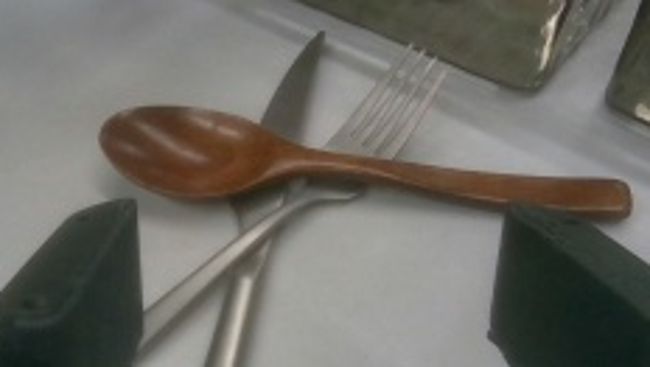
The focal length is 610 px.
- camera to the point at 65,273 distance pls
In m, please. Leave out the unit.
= 0.074
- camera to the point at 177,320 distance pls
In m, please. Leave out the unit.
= 0.191
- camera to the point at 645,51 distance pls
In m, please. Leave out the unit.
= 0.216
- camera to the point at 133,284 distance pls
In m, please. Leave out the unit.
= 0.093
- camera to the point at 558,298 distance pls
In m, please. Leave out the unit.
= 0.086
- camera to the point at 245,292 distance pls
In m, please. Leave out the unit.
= 0.194
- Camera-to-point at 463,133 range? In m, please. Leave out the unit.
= 0.238
